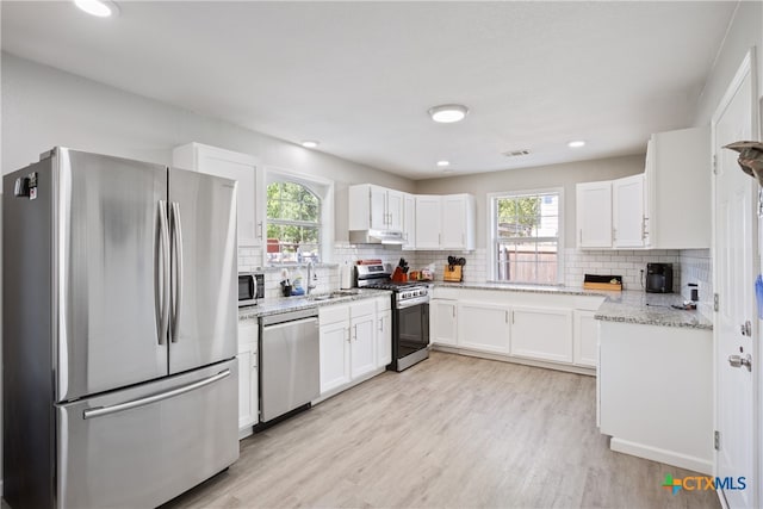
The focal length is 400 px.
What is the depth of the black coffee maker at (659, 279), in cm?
408.2
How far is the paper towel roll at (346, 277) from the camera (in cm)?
461.3
